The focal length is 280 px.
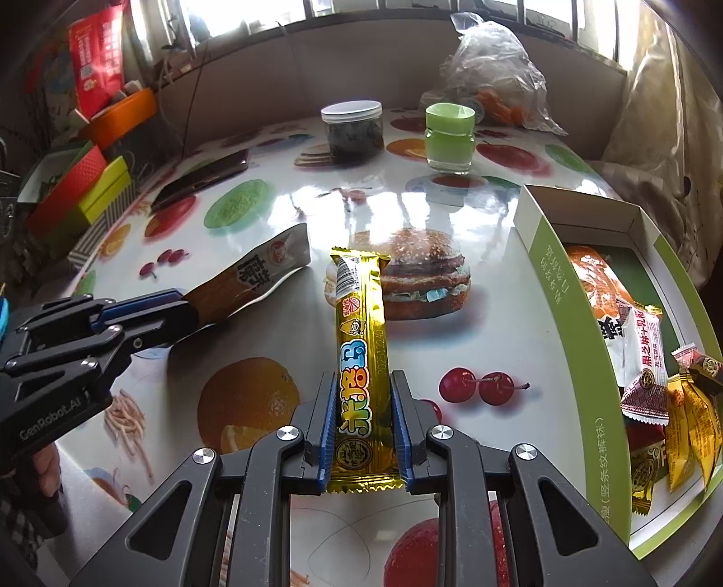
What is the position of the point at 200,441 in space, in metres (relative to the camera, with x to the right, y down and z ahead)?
(-0.090, 0.075, 0.124)

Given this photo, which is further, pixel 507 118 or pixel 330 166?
pixel 507 118

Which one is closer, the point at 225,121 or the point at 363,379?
the point at 363,379

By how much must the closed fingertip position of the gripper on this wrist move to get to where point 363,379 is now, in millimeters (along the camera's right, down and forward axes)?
(0, -8, -24)

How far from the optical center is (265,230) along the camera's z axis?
0.734 feet

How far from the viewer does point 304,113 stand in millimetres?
460

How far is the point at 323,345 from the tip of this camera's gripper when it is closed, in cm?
3.5

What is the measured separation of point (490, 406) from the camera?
120mm

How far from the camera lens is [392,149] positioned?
11.71 inches

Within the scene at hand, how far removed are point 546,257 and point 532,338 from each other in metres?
0.053

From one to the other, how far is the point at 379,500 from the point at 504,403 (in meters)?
0.076

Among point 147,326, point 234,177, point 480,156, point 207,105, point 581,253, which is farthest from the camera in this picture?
point 207,105

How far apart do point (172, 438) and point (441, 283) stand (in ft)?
0.634

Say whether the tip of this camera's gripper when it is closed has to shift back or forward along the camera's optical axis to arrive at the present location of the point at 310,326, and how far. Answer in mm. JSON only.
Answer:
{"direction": "forward", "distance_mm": 31}

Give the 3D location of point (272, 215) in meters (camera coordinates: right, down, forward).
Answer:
(-0.081, -0.084, 0.236)

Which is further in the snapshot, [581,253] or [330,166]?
[330,166]

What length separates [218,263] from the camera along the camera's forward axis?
20.8cm

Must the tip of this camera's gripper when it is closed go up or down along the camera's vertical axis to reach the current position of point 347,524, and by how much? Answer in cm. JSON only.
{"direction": "down", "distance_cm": 6.1}

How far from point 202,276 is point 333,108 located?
240 millimetres

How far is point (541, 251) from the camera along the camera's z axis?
0.150 m

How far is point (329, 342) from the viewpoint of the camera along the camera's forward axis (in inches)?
6.01

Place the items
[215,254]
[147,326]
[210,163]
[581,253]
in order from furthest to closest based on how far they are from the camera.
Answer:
[210,163]
[215,254]
[581,253]
[147,326]

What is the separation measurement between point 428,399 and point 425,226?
5.12 inches

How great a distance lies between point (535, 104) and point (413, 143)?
0.214 meters

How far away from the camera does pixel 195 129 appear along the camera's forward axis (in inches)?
17.61

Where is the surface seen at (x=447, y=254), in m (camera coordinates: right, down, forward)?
(0.059, -0.036, 0.181)

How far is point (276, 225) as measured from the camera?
225mm
